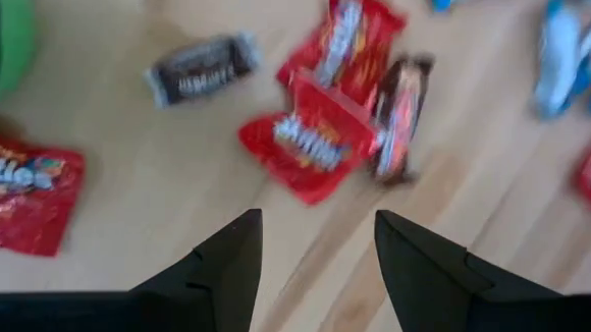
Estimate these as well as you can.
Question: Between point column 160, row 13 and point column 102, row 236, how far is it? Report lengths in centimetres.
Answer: ~14.6 cm

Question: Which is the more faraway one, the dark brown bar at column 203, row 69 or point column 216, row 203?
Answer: point column 216, row 203

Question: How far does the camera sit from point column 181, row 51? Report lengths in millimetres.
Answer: ~196 mm

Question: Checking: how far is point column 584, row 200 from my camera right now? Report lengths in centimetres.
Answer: ~30.0 cm

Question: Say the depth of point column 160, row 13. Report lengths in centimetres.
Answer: ~19.4 cm

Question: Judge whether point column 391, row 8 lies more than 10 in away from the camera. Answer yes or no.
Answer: no

